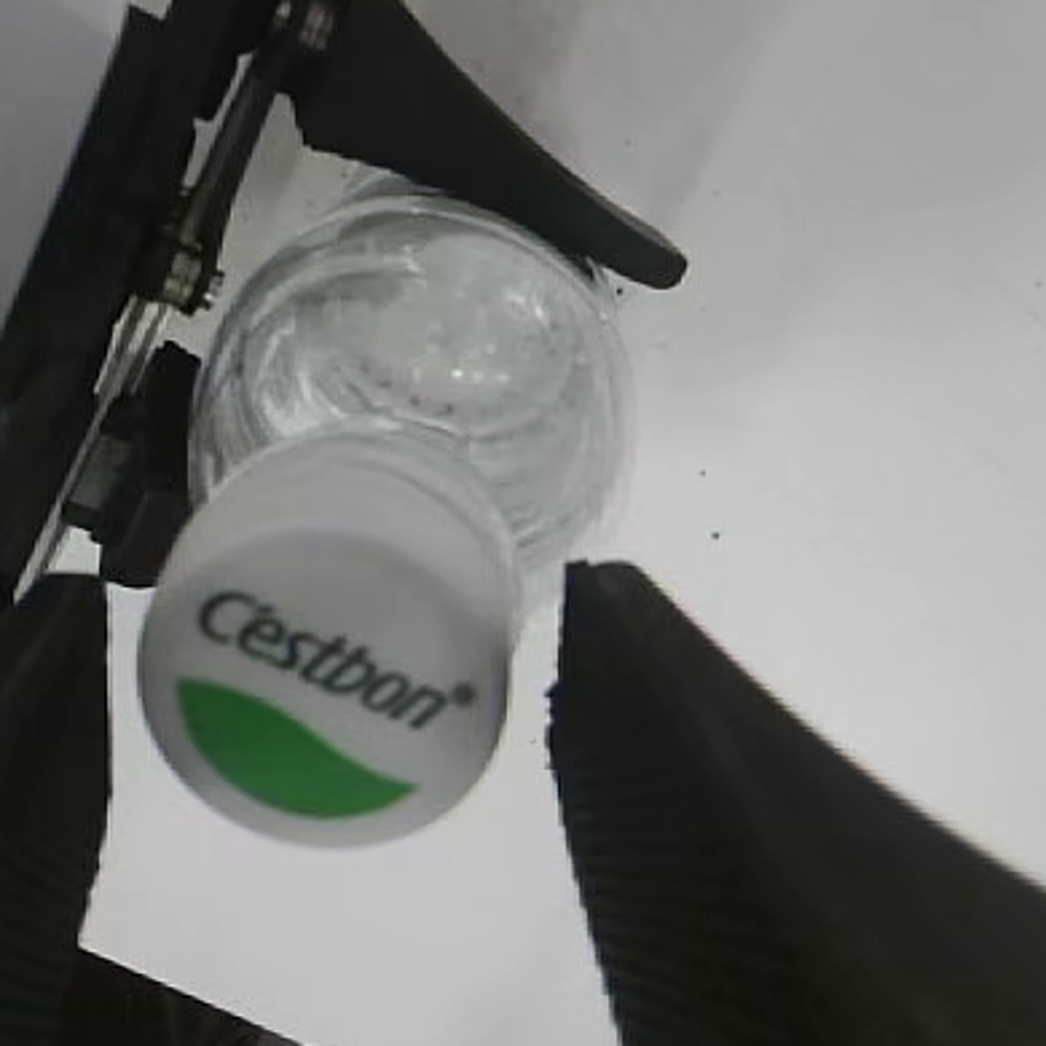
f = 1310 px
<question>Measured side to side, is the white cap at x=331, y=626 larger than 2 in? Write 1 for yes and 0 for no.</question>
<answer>0</answer>
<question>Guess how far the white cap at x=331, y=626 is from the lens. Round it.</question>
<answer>Maybe 11 cm.</answer>
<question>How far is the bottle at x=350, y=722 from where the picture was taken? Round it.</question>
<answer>Roughly 11 cm.</answer>
